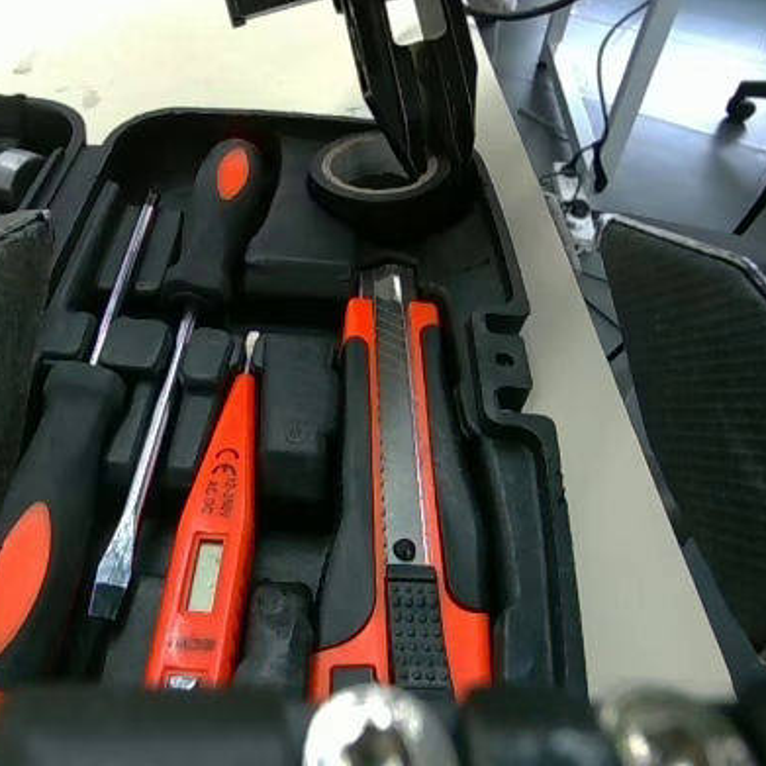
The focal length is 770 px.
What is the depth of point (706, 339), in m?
0.076
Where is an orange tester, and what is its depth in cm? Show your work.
Position in the image: (214, 512)
Edges: (178, 520), (255, 537)
Apparent size = sqrt((255 - 178)**2 + (537 - 520)**2) = 79 px
True size ~ 1.8 cm
Depth = focal length * true size / apparent size = 770 * 1.8 / 79 = 17.5 cm
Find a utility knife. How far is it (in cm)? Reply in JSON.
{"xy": [402, 471], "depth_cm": 19.0}
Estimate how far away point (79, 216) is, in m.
0.257
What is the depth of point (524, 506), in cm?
18.2
